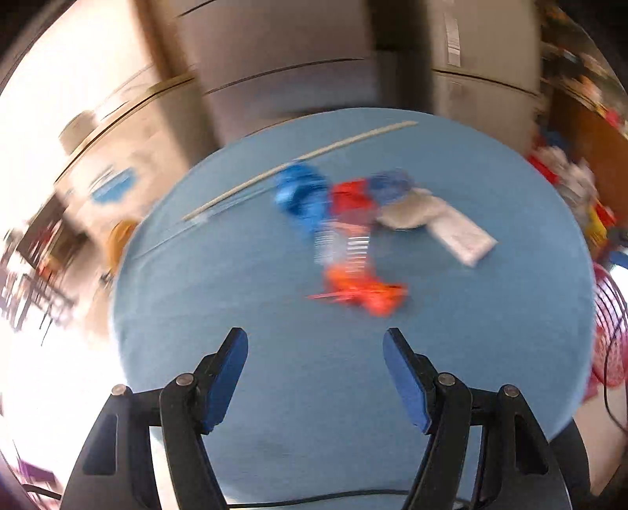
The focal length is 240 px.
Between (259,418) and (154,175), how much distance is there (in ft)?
3.76

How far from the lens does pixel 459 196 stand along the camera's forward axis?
1.007 feet

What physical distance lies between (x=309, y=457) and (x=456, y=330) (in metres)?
0.18

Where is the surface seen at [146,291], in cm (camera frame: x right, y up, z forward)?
(-25.9, -3.5, 30.9)

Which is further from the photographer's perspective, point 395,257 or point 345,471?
point 395,257

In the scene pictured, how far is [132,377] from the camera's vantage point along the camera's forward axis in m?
0.22

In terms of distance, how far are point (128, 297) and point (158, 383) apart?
0.581 feet

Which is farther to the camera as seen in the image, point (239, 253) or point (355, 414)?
point (239, 253)

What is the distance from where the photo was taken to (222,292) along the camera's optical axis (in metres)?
0.28

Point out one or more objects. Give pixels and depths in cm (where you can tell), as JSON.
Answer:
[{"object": "orange wrapper", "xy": [367, 292], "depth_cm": 21.6}, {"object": "red packet", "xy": [351, 204], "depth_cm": 26.5}, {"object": "thin pale stick", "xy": [302, 158]}, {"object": "blue wrapper", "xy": [300, 194], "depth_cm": 28.9}, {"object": "blue tablecloth", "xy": [275, 373], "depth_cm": 21.0}, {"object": "white packet", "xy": [461, 235], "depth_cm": 24.2}]

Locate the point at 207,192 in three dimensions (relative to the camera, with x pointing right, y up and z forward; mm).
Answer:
(-220, 157, 446)

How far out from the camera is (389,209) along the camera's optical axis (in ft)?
0.84

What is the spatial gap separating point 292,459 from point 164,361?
18.4 centimetres

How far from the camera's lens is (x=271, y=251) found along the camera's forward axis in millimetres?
304

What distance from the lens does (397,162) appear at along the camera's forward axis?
386 millimetres

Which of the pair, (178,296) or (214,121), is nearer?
(178,296)

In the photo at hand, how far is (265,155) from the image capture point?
49.4cm

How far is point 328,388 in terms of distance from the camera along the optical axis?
7.60 inches
